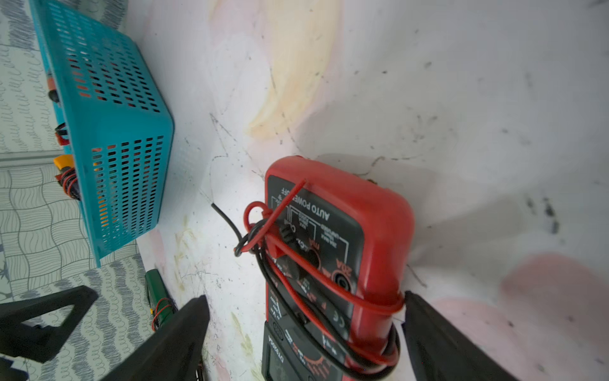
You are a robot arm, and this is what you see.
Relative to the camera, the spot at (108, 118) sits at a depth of 23 cm.
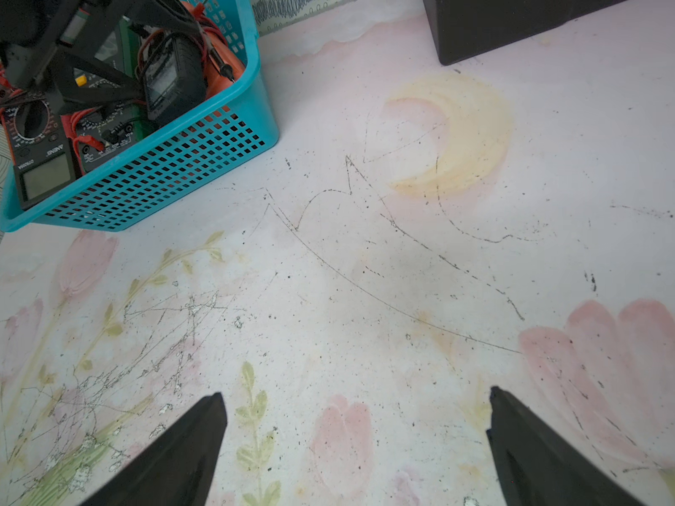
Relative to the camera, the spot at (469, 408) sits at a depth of 21 cm.
